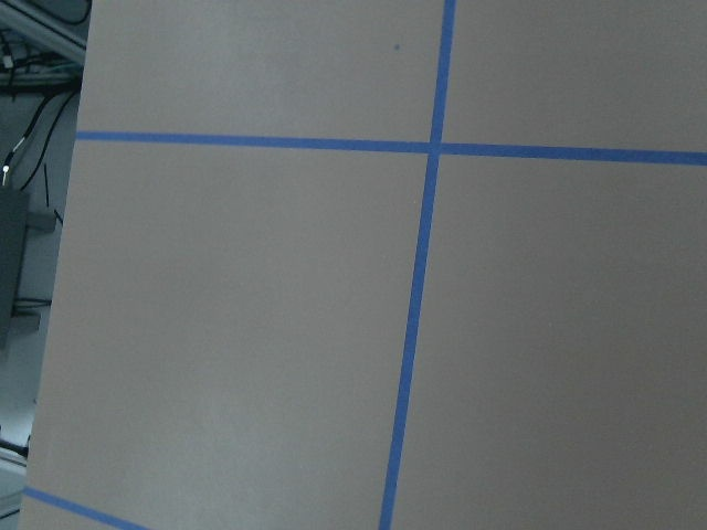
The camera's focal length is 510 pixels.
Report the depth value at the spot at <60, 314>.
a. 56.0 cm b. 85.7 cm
a.

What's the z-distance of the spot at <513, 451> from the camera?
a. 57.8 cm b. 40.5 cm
b.

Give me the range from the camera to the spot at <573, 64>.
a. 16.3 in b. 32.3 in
a.

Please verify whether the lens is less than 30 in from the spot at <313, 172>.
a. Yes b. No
a.

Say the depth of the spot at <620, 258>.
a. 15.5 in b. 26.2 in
a.

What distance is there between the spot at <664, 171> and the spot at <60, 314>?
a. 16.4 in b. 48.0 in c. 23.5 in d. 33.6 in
c.

